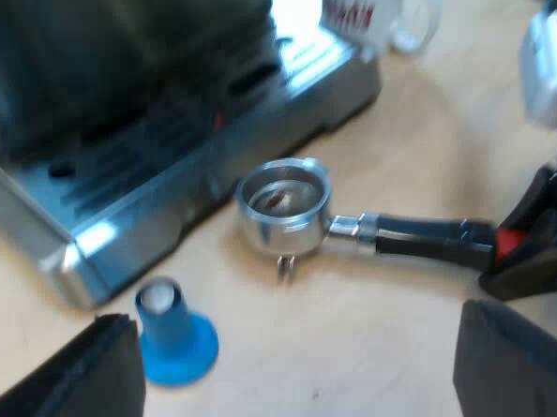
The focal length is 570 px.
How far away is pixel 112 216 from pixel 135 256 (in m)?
0.03

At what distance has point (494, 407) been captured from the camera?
102 millimetres

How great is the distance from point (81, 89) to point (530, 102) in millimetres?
313

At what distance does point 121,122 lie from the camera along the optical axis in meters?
0.42

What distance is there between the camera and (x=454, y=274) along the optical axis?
391 mm

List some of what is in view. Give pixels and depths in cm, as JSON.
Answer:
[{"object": "blue tamper", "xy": [170, 334], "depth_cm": 31.1}, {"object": "white mug", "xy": [385, 10], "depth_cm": 53.4}, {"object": "metal holder", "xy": [282, 202], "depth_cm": 37.6}]

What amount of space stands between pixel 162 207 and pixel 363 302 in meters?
0.15

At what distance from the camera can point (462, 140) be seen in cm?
48.4

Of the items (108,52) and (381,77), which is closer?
(108,52)

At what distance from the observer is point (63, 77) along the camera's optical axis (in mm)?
419

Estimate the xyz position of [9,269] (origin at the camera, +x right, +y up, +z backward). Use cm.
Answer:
(-18.8, -4.3, -40.3)

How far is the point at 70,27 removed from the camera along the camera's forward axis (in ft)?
1.33

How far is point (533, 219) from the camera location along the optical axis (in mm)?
343

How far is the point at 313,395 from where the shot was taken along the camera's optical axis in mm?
335

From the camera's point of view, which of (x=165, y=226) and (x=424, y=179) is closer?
(x=165, y=226)

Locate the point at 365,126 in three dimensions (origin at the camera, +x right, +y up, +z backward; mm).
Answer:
(76, 71, -498)

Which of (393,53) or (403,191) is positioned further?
(393,53)

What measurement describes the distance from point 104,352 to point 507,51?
56.7cm
